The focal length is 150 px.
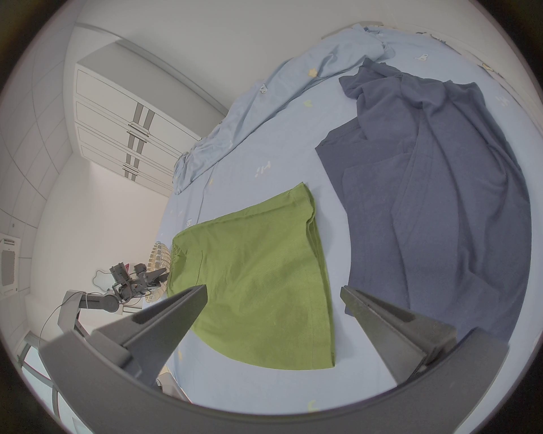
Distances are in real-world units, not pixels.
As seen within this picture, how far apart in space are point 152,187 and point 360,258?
260.9 cm

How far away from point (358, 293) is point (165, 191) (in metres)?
2.56

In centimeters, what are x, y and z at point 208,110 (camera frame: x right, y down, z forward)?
(-63.3, -107.9, 119.3)

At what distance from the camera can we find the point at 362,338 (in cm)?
11.4

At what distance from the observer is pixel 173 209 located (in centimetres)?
88.2

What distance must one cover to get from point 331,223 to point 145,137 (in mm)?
1725

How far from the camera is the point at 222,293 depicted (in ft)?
0.86

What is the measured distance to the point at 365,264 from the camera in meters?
0.14

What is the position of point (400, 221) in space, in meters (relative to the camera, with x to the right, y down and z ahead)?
(0.141, 0.005, 0.128)

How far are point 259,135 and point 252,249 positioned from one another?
368 millimetres

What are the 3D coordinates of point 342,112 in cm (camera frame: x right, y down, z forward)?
(15.0, -21.9, 24.6)

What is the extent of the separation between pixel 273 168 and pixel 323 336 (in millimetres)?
315

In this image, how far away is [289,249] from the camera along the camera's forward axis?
20.9 cm

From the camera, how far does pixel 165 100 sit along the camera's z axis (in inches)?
33.13

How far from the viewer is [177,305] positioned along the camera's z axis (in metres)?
0.06

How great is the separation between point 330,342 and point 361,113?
1.121 ft

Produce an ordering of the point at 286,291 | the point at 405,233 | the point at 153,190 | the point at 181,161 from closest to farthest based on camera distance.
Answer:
the point at 405,233
the point at 286,291
the point at 181,161
the point at 153,190

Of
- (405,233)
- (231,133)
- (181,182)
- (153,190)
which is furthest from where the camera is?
(153,190)

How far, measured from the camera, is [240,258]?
270 mm

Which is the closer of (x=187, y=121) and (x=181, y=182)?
(x=181, y=182)

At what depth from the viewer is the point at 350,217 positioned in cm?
17.5

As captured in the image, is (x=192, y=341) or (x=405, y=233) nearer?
(x=405, y=233)

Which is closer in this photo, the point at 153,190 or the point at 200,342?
the point at 200,342
